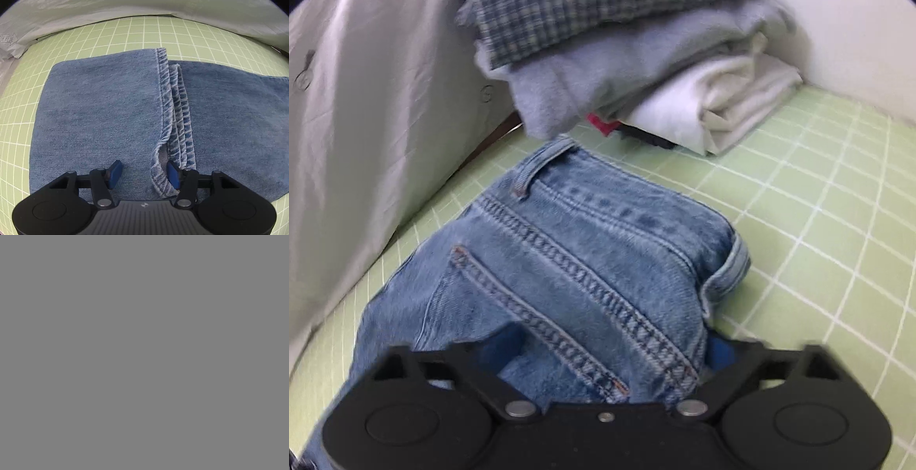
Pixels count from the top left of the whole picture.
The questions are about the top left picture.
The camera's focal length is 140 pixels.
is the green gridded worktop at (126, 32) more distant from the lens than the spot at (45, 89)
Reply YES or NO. YES
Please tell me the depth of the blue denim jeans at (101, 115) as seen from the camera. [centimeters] 17.5cm
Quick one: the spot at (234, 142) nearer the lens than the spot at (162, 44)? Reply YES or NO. YES
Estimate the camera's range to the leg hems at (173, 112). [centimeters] 16.2cm
